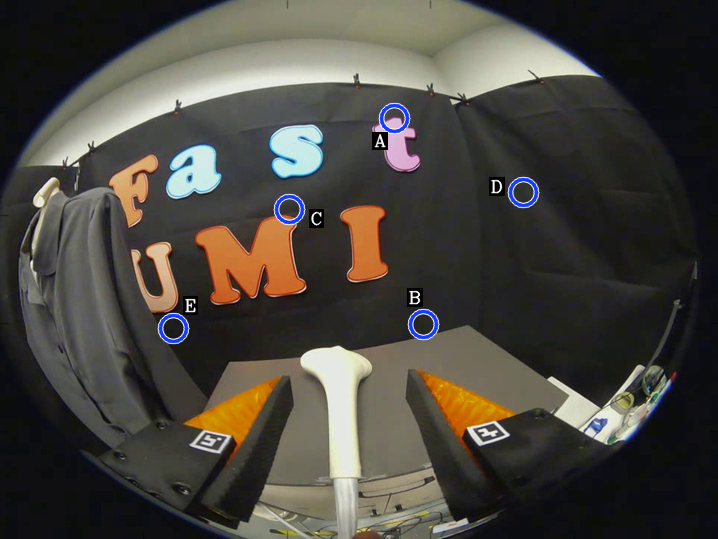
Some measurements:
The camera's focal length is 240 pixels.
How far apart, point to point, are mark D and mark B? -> It comes to 83.0 cm.
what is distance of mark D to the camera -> 77.8 cm, roughly.
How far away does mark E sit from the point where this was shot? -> Maybe 68.9 cm.
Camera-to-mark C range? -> I'd estimate 79.3 cm.
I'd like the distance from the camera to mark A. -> It's about 85.1 cm away.
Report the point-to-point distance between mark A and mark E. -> Close to 135.0 cm.
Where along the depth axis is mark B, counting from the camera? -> That's 108.2 cm.
